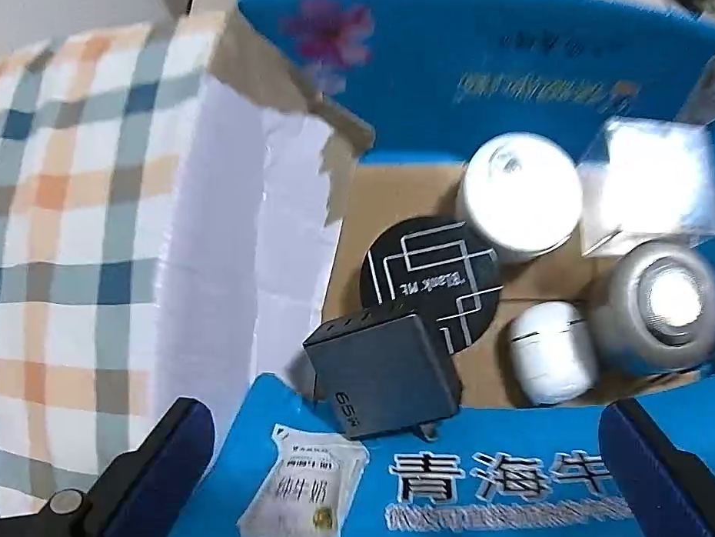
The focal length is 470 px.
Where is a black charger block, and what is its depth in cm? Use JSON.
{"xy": [385, 375], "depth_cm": 20.9}
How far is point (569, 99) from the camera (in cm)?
25.2
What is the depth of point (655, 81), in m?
0.232
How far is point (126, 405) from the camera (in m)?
0.256
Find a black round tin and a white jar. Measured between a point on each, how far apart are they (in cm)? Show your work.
Black round tin: at (432, 279), depth: about 24.2 cm
White jar: at (519, 195), depth: about 24.7 cm
Difference in the image plane: about 6.6 cm
Depth difference = 24.7 - 24.2 = 0.5 cm
Straight-line distance = sqrt(difference in the image plane^2 + depth difference^2) = sqrt(6.6^2 + 0.5^2) = 6.6 cm
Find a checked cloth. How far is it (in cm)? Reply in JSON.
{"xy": [17, 241], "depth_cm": 28.0}
